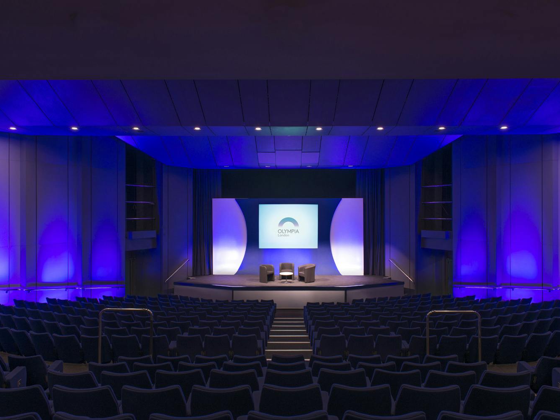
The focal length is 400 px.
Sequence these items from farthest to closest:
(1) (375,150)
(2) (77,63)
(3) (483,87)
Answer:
(1) (375,150)
(3) (483,87)
(2) (77,63)

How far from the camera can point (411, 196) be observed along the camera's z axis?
710 inches

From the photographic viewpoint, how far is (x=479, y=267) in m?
14.4

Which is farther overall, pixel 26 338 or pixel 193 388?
pixel 26 338

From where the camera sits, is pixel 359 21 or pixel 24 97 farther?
pixel 24 97

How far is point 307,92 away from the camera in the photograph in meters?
10.3

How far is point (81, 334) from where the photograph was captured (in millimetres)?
6704

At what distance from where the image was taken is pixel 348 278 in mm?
18054

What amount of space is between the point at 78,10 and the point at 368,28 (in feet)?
8.10

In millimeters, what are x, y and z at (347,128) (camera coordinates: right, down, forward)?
(1990, -2401, 11722)

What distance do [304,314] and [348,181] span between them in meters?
10.1

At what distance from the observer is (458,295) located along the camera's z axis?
47.6 ft

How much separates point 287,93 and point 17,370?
323 inches

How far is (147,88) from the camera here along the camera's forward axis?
10167mm

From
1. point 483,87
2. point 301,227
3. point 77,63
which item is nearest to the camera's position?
point 77,63

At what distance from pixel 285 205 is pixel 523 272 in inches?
394

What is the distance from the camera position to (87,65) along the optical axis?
4.51 m

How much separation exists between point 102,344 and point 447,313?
7.00 meters

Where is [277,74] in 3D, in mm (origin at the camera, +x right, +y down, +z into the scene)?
(-28, -1628, 4798)

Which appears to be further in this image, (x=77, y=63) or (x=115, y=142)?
(x=115, y=142)

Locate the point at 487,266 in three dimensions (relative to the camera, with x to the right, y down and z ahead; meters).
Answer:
(7.56, 2.04, 14.35)

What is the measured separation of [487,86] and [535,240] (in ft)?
21.5

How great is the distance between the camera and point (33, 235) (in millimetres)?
13811
